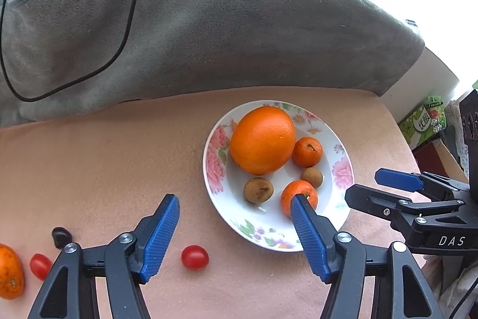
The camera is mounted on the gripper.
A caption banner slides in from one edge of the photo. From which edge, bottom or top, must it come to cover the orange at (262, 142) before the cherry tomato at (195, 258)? Top.
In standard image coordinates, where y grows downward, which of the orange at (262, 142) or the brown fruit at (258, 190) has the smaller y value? The orange.
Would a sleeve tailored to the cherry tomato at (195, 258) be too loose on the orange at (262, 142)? No.
